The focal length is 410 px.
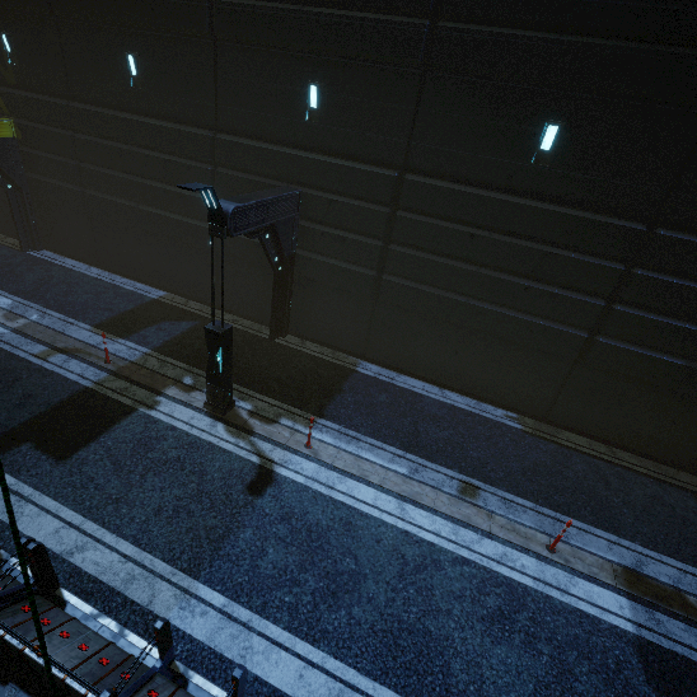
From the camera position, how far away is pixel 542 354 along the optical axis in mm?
11856

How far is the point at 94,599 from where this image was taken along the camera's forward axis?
632cm

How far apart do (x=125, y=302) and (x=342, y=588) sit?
12.6m

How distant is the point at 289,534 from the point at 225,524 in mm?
1268

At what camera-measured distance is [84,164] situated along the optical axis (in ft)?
48.2

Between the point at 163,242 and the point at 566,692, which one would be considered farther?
the point at 163,242

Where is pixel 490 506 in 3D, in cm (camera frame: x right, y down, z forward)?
(326, 368, 943)

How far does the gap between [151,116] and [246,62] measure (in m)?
4.11

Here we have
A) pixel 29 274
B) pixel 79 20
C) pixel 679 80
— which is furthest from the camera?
pixel 29 274

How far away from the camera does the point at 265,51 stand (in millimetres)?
11074

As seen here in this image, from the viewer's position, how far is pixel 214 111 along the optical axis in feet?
40.3

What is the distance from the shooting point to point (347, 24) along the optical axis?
9968 millimetres

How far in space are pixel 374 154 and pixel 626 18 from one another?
5648 mm

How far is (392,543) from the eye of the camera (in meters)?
8.13

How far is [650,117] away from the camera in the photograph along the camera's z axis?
8948mm

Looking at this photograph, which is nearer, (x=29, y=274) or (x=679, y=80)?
(x=679, y=80)

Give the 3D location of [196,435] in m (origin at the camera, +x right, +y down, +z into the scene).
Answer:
(-3.71, 2.14, 9.71)

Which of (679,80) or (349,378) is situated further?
(349,378)

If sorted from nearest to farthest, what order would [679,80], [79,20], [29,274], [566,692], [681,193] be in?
[566,692]
[679,80]
[681,193]
[79,20]
[29,274]

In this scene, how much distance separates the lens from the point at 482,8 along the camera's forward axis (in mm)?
8987

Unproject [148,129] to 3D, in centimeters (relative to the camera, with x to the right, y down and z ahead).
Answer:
(-648, -704, 1309)

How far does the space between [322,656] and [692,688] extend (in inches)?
244

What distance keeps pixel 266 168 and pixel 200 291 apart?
562cm
